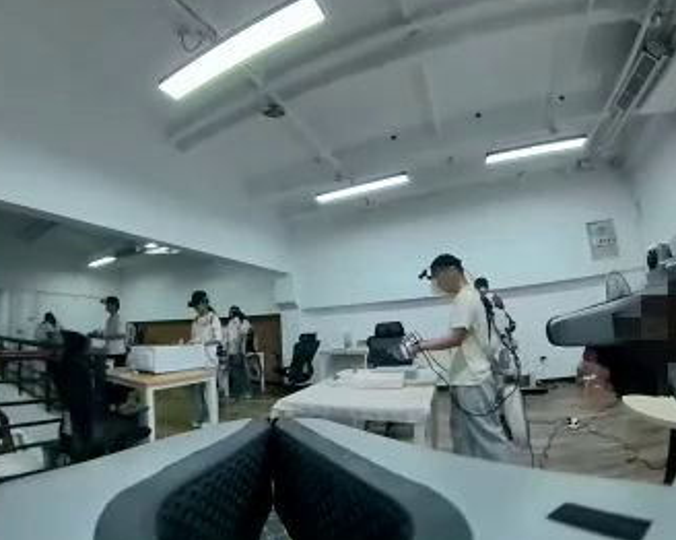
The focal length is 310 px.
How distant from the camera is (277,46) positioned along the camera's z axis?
102.07 inches

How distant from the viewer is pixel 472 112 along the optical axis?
3.82m

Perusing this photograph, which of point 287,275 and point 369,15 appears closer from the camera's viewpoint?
point 369,15

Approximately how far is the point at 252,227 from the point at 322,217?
145.6 cm

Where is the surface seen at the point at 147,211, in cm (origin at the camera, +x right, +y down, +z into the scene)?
(-209.8, -67.0, 301.2)

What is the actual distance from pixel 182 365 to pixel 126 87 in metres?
3.00

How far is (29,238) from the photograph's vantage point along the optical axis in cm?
360.3

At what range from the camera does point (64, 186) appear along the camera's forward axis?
206.2cm

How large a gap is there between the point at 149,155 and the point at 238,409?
143.34 inches

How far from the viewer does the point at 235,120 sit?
320.8 centimetres

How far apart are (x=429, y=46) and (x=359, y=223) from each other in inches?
129.10

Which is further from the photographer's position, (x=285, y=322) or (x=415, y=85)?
(x=285, y=322)

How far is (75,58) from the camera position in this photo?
190.9 centimetres

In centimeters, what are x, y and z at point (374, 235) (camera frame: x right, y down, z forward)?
(63.0, -58.7, 546.9)

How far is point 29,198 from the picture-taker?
5.719 feet

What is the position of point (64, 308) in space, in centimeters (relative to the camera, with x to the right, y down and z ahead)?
(-460.7, 68.7, 403.5)

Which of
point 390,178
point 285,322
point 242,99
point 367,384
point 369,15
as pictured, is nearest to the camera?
point 367,384

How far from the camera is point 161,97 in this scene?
279.2cm

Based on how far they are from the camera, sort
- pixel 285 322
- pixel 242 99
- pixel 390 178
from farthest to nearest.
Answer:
1. pixel 285 322
2. pixel 390 178
3. pixel 242 99

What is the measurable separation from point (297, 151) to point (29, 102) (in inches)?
131.05

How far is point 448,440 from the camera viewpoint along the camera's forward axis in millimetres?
2917

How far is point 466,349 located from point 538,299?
3.51 metres

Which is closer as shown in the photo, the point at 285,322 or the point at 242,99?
the point at 242,99
